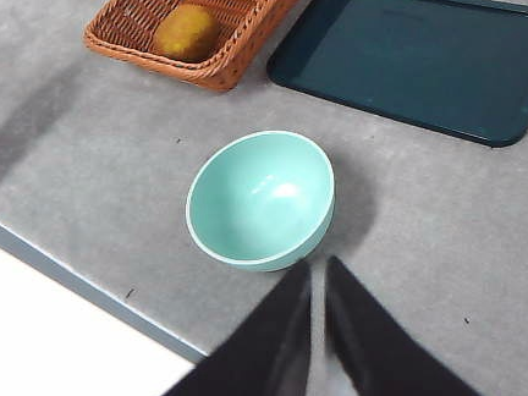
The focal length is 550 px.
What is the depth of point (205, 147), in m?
0.541
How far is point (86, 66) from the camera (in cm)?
65.8
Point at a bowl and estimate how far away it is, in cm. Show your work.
Position in the image: (259, 201)
Edge pixels: (190, 189), (333, 209)
Size in the image = √((333 - 190)² + (209 - 189)²) = 144 px
True size ≈ 12.0 cm
Depth = focal length × true size / size in the image = 550 × 12.0 / 144 = 45.8 cm
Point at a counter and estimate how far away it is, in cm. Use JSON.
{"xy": [501, 220], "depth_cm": 42.5}
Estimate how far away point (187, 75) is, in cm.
51.7
